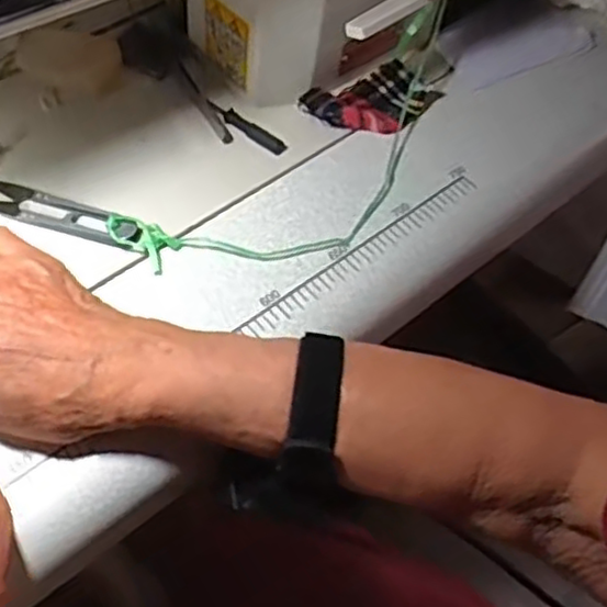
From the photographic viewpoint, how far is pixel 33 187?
43.1 centimetres

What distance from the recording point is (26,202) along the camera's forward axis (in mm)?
417

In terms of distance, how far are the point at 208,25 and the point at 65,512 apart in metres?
0.30

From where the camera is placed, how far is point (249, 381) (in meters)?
0.34

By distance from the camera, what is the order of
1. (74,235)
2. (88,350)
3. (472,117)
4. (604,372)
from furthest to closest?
(604,372) > (472,117) > (74,235) > (88,350)

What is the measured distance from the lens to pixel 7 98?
45.7cm

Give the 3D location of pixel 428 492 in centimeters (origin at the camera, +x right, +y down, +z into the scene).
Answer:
(5.3, 8.1, 34.3)

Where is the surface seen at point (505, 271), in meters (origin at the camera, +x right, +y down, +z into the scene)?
(0.252, -0.042, 0.988)

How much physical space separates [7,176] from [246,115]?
148mm

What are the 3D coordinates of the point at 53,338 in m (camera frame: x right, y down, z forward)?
(-0.111, 0.016, 0.332)

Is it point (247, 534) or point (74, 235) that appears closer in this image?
point (74, 235)

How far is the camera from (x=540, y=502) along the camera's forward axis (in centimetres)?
33.8

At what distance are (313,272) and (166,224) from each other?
8.7cm

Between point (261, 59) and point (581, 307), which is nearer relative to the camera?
point (261, 59)

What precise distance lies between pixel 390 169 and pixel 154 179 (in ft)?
0.46

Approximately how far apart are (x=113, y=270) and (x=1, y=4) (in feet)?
0.52

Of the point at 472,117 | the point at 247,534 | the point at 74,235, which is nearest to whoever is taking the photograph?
the point at 74,235

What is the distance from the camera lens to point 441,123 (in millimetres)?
474

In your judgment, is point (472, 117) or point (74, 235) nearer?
point (74, 235)

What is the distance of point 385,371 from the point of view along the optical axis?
34.9 cm

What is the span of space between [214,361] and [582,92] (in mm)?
290

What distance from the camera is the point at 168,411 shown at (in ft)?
1.09

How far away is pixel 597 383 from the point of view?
1027 millimetres
